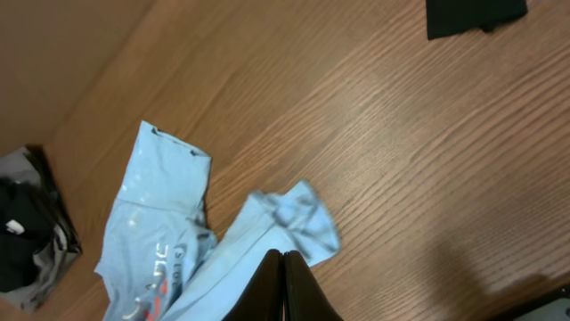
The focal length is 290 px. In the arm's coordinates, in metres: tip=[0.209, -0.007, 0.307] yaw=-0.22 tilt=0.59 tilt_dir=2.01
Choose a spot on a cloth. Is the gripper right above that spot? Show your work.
Cloth: pixel (456, 16)
Going straight down, the gripper lands at: (373, 191)
Offset right in the image ≈ 0.099 m
Offset up in the image ≈ 0.220 m
Image right, in the arm's axes = (cos(yaw), sin(yaw)) = (cos(-0.22), sin(-0.22)) = (0.976, -0.218)
Image up, in the arm's axes = (-sin(yaw), cos(yaw)) = (0.218, 0.976)
Move = offset right · image right + offset up · image up = 0.099 · (0.976, -0.218) + 0.220 · (0.218, 0.976) = (0.145, 0.193) m
Target = tip + move = (0.209, -0.007) + (0.145, 0.193) = (0.354, 0.186) m
Distance to move = √(0.145² + 0.193²) = 0.241 m
Lined up (within 0.02 m)? 0.241 ≥ 0.02, so no
